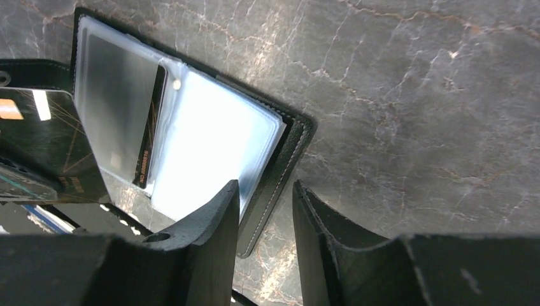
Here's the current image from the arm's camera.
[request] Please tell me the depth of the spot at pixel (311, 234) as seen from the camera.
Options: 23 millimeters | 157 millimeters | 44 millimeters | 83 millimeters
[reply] 83 millimeters
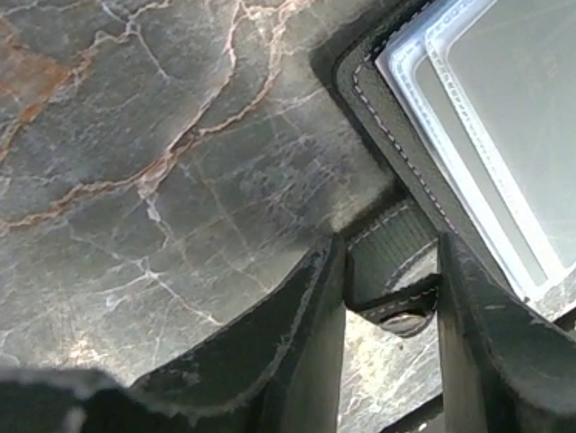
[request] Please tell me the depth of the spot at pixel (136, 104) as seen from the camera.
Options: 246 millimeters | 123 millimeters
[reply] 123 millimeters
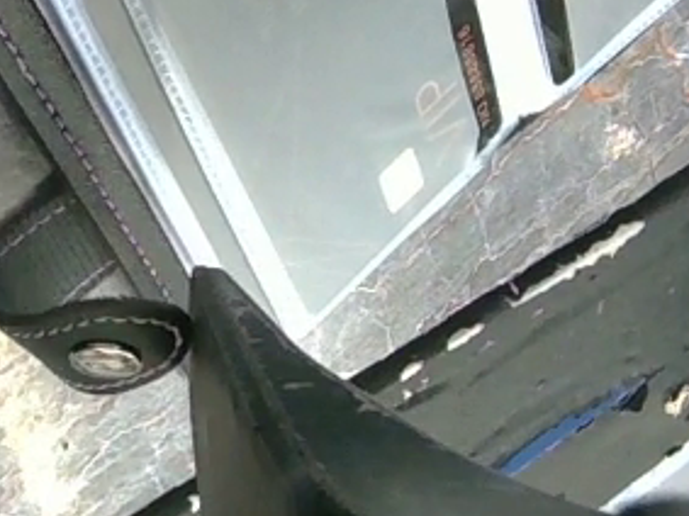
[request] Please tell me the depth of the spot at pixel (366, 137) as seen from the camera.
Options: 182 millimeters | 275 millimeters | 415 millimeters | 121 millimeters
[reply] 182 millimeters
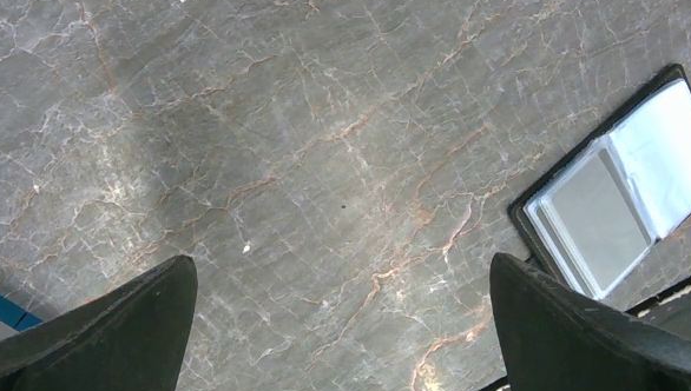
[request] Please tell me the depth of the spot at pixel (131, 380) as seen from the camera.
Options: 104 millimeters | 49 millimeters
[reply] 104 millimeters
